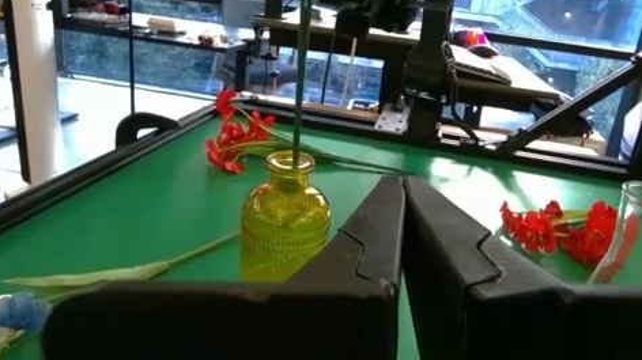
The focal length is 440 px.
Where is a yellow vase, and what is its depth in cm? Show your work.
Pixel: (284, 227)
Edges: (242, 215), (329, 218)
Size in the image = sqrt((329 - 242)^2 + (218 - 215)^2) = 87 px
Physical size: about 6.3 cm
Depth = focal length * physical size / size in the image = 440 * 6.3 / 87 = 31.9 cm
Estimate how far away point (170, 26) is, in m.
2.383
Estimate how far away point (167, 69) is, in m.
3.338
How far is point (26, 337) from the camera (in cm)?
29.0
